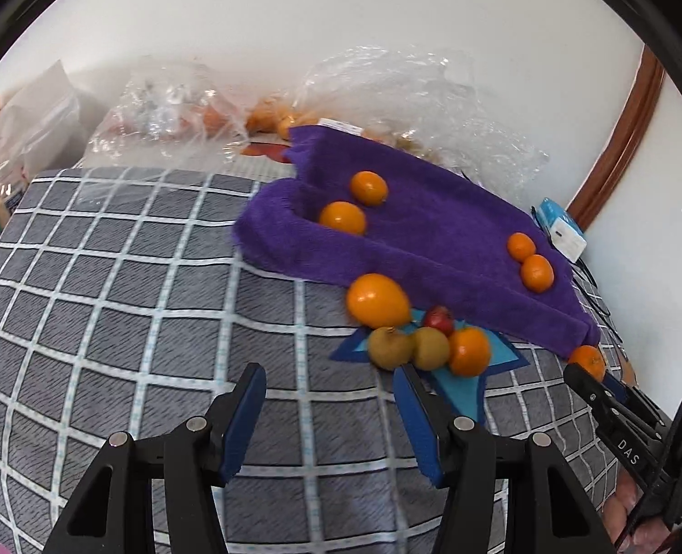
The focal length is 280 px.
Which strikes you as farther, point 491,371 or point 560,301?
point 560,301

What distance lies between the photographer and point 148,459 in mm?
52

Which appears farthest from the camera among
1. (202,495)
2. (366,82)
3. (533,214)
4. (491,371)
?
(533,214)

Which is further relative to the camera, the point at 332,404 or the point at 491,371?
the point at 491,371

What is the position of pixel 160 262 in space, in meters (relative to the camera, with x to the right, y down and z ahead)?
(-0.115, -0.011, 0.152)

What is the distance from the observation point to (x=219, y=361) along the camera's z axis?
123mm

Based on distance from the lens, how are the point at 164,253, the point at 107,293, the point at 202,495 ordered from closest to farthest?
the point at 202,495 < the point at 107,293 < the point at 164,253

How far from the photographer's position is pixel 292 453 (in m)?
0.107

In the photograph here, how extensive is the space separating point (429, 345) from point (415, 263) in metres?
0.051

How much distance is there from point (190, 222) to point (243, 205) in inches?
1.74

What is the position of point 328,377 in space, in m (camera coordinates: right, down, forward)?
(-0.006, 0.052, 0.141)

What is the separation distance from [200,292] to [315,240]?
0.073 meters

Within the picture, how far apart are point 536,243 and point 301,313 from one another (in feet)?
1.121

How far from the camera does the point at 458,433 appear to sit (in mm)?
67

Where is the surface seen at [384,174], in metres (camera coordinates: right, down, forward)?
(0.052, -0.122, 0.313)

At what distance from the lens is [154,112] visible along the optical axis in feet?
0.671

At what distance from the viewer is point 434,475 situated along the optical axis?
60 mm

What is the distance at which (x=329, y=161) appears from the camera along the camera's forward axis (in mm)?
277

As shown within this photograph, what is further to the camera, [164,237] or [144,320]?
[164,237]

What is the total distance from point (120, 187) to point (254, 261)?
0.485ft

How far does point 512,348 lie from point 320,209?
0.195m

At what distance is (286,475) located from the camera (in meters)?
0.099

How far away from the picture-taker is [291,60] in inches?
12.87
